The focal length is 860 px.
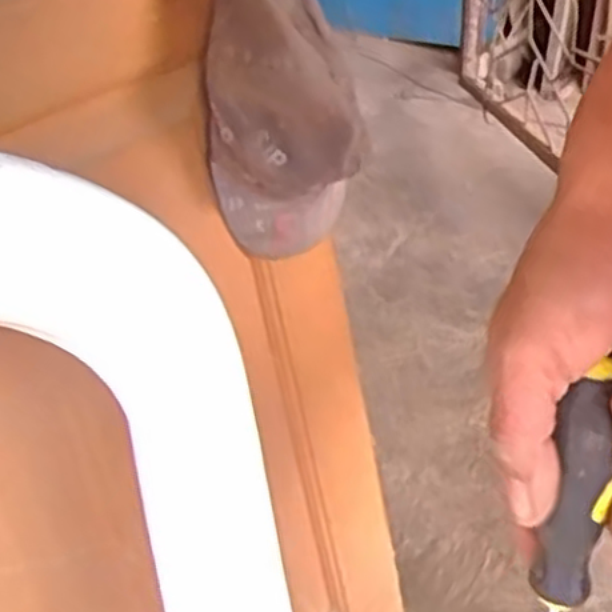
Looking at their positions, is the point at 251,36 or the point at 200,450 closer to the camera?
the point at 200,450

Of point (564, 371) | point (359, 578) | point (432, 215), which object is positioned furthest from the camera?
point (432, 215)

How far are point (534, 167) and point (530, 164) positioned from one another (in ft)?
0.043

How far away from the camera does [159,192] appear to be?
696mm

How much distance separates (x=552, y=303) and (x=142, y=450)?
18.6 centimetres

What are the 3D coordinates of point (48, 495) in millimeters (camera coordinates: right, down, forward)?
(-179, 129, 612)

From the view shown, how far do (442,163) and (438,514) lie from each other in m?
1.259

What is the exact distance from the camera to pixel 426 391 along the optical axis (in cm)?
162.0

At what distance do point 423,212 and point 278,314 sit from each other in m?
1.428

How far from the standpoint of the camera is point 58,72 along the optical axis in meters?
0.577

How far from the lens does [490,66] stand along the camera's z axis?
255.3 centimetres

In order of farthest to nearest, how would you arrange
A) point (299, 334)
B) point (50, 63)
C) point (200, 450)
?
1. point (299, 334)
2. point (50, 63)
3. point (200, 450)

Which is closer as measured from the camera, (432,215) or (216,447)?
(216,447)

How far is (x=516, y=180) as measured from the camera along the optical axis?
7.645 ft

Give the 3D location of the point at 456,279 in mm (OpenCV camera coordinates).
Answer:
(329, -63, 1896)

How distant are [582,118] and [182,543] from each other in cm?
25.9

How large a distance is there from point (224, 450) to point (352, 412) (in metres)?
0.542

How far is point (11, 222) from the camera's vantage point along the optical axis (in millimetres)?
301

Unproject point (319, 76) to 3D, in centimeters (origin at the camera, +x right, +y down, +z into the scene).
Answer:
(1.0, -16.9, 61.5)

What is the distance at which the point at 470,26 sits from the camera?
2518 millimetres

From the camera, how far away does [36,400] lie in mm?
587

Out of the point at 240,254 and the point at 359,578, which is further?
the point at 359,578

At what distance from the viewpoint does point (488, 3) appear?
245.8 cm
